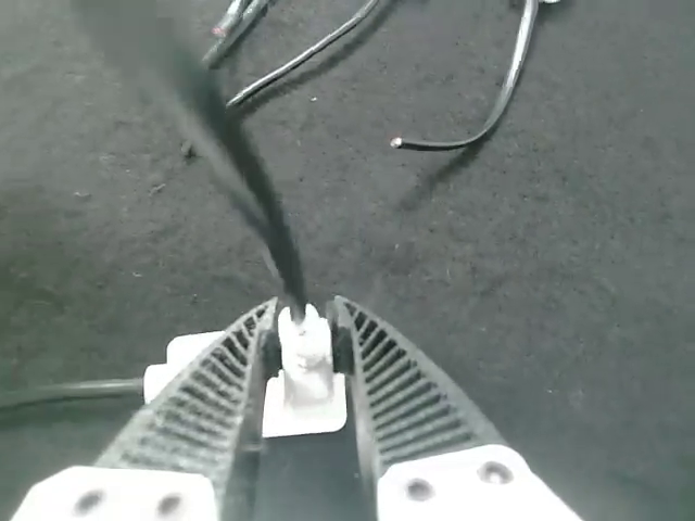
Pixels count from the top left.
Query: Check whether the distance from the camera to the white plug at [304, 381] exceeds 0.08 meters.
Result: Yes.
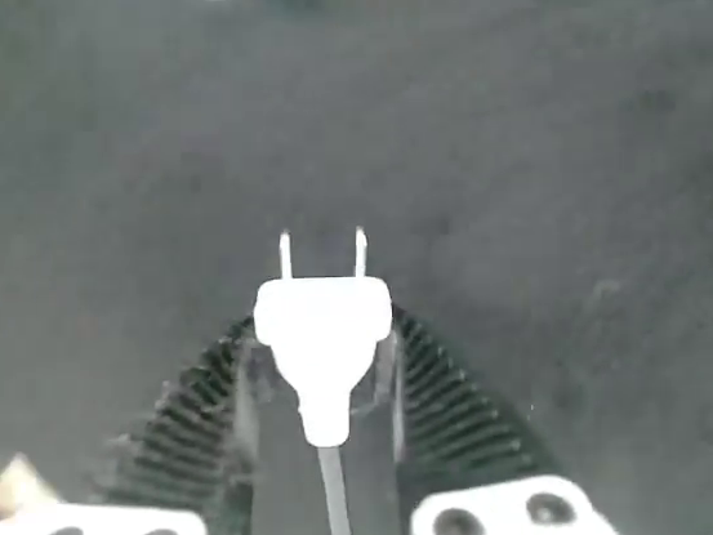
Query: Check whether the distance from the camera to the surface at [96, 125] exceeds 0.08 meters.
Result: Yes.
